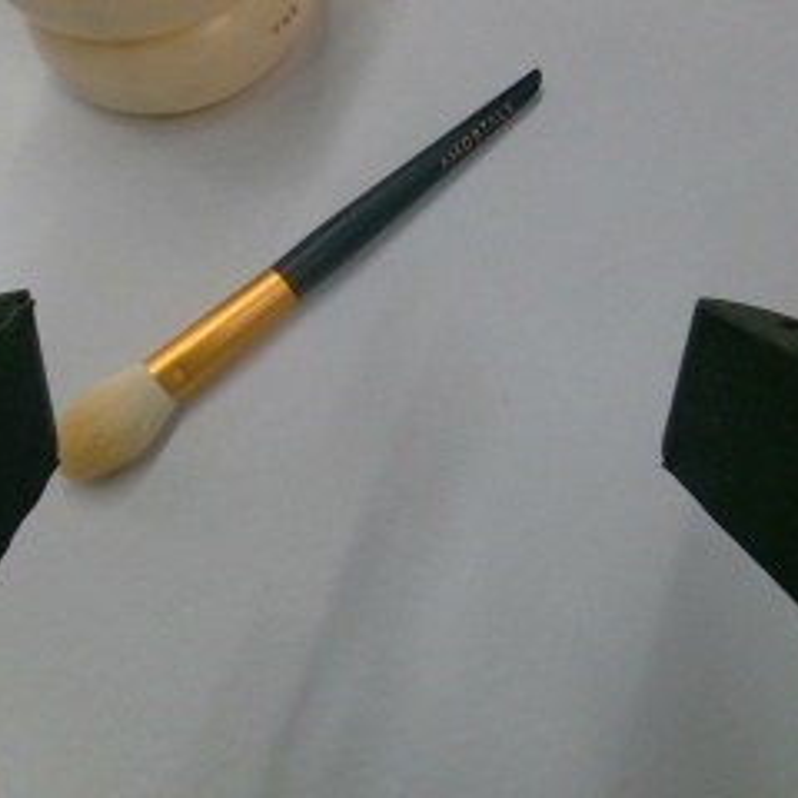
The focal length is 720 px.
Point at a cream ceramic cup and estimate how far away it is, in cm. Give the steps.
Pixel: (171, 74)
Edge pixels: (63, 73), (291, 47)
Size in the image = sqrt((291 - 63)^2 + (73 - 47)^2) = 229 px
True size ≈ 7.4 cm
Depth = focal length * true size / size in the image = 720 * 7.4 / 229 = 23.3 cm
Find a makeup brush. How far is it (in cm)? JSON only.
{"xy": [114, 417], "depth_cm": 19.8}
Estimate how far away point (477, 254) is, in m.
0.211
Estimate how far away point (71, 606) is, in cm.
19.7
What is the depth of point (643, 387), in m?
0.191
